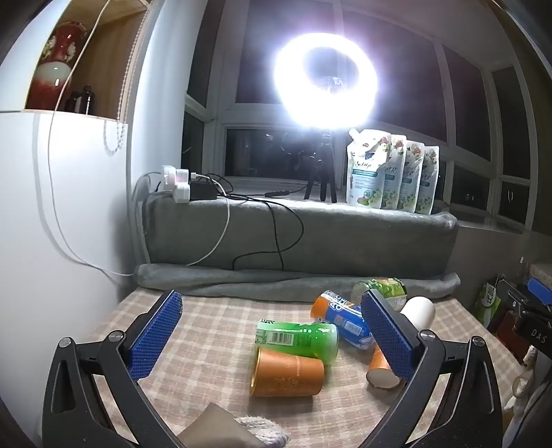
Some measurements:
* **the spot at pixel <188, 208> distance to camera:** 429 millimetres.
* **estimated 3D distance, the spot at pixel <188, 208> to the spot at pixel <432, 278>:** 640 millimetres.
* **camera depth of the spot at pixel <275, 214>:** 426 millimetres.
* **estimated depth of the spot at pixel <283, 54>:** 380 millimetres.
